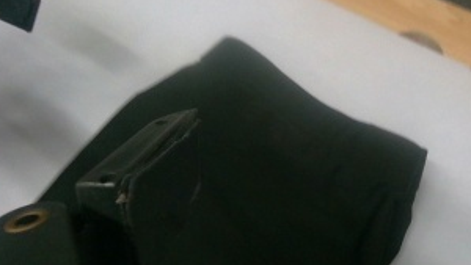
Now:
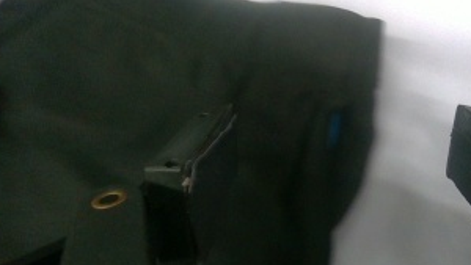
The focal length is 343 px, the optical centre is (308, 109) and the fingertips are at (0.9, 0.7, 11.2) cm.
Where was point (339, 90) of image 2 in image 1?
[401, 186]
